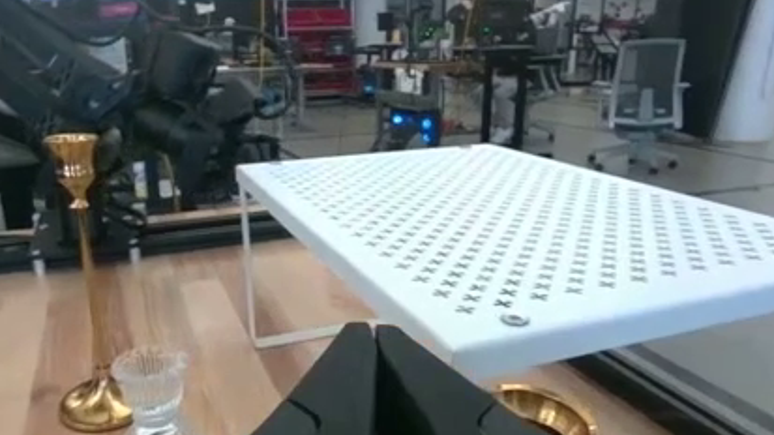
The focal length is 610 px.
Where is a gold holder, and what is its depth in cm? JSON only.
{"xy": [96, 411], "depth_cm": 41.2}
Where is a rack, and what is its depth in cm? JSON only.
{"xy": [317, 14], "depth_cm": 432.3}
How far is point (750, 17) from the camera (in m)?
4.894
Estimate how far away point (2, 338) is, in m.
0.533
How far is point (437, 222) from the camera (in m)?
0.319
